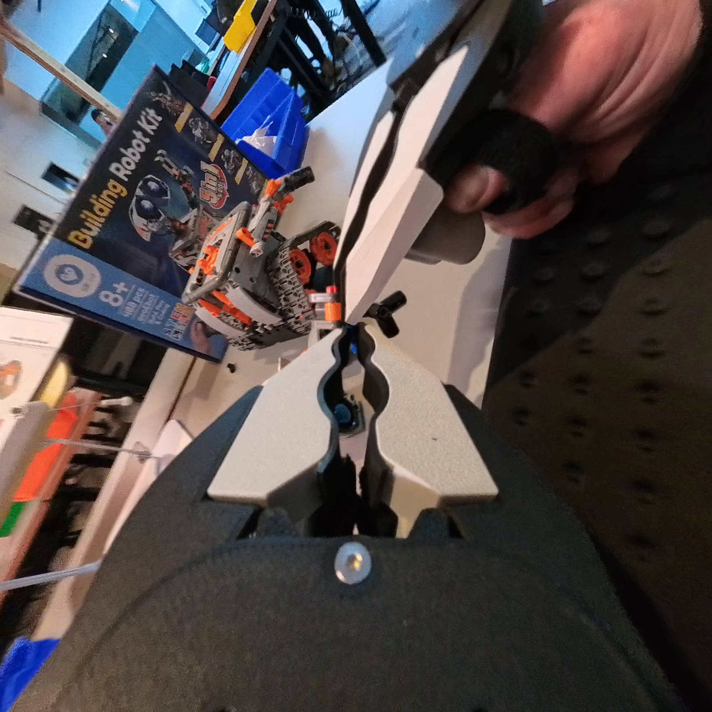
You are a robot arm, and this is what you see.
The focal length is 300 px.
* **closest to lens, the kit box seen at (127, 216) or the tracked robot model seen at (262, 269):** the tracked robot model
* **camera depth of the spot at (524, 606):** 4.4 cm
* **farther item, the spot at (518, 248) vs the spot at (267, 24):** the spot at (267, 24)
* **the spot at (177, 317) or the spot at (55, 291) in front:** the spot at (55, 291)
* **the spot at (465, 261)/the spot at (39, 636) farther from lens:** the spot at (39, 636)
